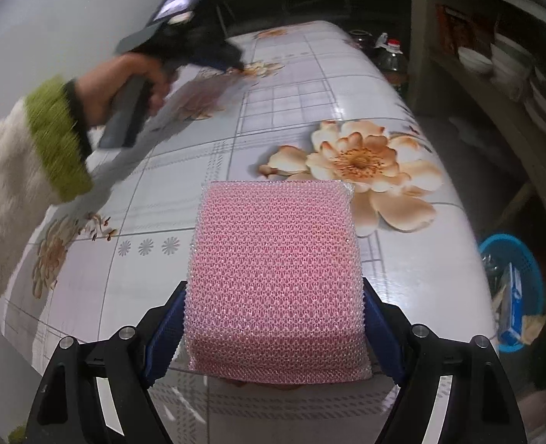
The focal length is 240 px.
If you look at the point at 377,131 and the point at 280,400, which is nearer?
the point at 280,400

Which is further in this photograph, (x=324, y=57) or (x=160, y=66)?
(x=324, y=57)

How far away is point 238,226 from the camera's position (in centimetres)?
11.0

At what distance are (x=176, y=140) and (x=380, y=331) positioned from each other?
0.246m

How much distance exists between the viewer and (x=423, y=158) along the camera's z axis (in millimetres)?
154

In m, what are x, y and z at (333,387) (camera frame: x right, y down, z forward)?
(0.030, 0.082, 0.093)

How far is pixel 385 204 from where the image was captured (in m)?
0.139

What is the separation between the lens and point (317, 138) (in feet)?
0.605

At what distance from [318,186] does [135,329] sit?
109mm

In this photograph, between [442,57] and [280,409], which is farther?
[442,57]

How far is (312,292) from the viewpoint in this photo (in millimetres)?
92

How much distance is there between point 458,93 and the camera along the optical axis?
2.218 ft

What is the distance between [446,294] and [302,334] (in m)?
0.087

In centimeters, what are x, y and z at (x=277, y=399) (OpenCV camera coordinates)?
(0.2, 9.0, 9.5)

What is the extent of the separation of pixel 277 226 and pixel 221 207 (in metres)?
0.030

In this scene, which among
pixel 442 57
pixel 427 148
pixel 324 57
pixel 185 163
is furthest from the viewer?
pixel 442 57

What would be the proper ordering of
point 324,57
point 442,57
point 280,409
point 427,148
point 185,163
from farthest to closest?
point 442,57 > point 324,57 > point 185,163 > point 427,148 > point 280,409

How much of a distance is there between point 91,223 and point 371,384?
0.270 m

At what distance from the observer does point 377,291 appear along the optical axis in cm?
11.4

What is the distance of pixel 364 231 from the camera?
0.438ft

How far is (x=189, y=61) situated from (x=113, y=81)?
7.8 centimetres

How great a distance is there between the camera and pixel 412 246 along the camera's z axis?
0.122 metres

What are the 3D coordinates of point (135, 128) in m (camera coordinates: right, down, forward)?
(-0.135, -0.092, 0.191)
